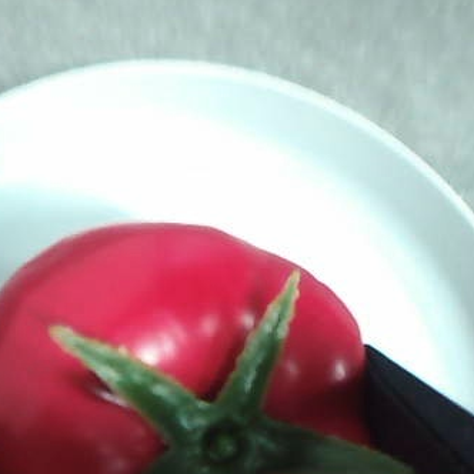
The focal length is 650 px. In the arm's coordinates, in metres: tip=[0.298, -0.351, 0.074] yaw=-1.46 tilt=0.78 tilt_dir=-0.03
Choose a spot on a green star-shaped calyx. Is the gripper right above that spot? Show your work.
Green star-shaped calyx: pixel (223, 431)
Spot straight below the gripper: (180, 367)
Error right in the picture ≈ 0.003 m
Error up in the picture ≈ -0.013 m
Picture right, in the arm's axes = (cos(yaw), sin(yaw)) = (cos(-1.46), sin(-1.46)) = (0.111, -0.994)
Picture up, in the arm's axes = (-sin(yaw), cos(yaw)) = (0.994, 0.111)
Move = error right × picture right + error up × picture up = 0.003 × (0.111, -0.994) + (-0.013) × (0.994, 0.111) = (-0.013, -0.004) m
New position = tip + move = (0.298, -0.351) + (-0.013, -0.004) = (0.285, -0.355) m
Length of the move = √((-0.013)² + (-0.004)²) = 0.014 m
Lined up (within 0.02 m)? 0.014 < 0.02, so yes
